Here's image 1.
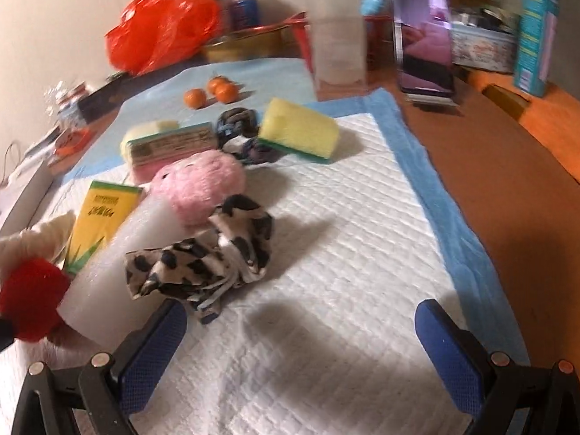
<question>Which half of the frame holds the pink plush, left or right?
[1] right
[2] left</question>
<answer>2</answer>
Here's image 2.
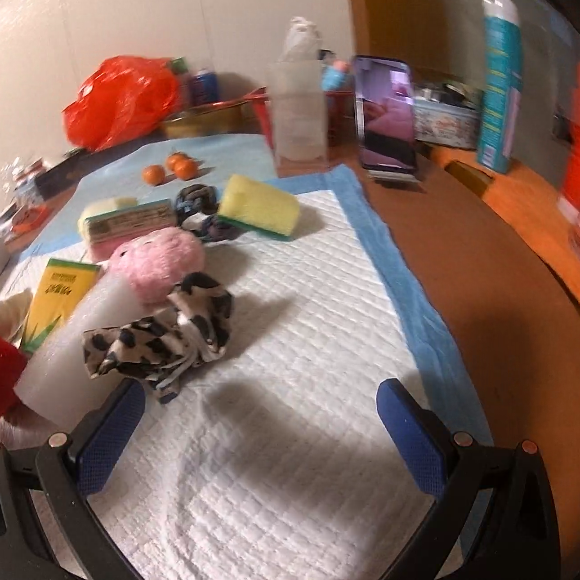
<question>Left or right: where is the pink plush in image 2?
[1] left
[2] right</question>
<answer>1</answer>
